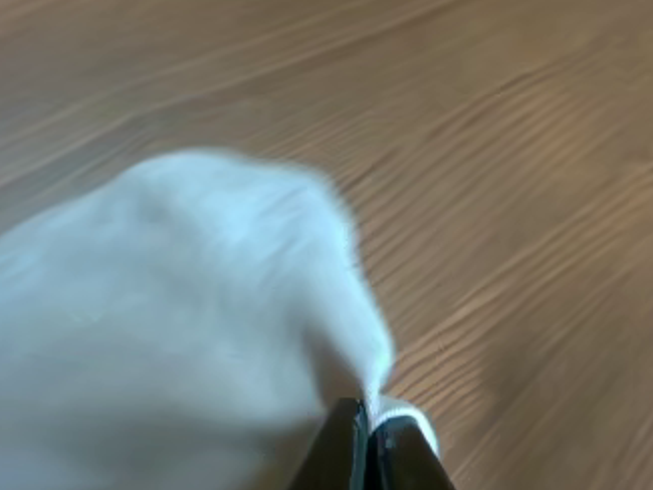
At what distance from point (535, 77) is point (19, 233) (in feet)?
1.386

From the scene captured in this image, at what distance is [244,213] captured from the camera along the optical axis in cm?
42.6

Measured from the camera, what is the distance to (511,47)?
1.818ft

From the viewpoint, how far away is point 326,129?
46.9cm

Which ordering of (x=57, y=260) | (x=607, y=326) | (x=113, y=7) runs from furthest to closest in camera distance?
(x=607, y=326)
(x=113, y=7)
(x=57, y=260)

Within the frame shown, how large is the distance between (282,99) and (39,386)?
0.781 ft

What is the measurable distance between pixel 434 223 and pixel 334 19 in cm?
17.6

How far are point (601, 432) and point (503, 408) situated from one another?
9.0cm

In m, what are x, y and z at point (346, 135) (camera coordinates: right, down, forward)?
(0.015, -0.080, 0.473)

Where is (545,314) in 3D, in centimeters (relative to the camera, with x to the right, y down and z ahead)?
(17.0, 5.4, 49.8)

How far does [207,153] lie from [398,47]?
18.4cm

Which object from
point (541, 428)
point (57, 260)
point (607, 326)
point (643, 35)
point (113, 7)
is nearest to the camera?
point (57, 260)

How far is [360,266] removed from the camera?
17.80 inches

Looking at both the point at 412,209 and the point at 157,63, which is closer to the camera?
the point at 157,63

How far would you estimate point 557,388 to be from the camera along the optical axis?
48.5 cm

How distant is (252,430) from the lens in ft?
1.277

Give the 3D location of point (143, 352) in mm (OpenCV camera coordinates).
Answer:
(-100, 59, 373)

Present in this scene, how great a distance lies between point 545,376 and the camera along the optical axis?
0.484 meters

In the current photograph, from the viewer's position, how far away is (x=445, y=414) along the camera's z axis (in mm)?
448

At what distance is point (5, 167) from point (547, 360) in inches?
15.34

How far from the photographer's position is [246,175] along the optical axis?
0.438 metres

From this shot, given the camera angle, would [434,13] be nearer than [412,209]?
No

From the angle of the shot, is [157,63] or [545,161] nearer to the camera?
[157,63]
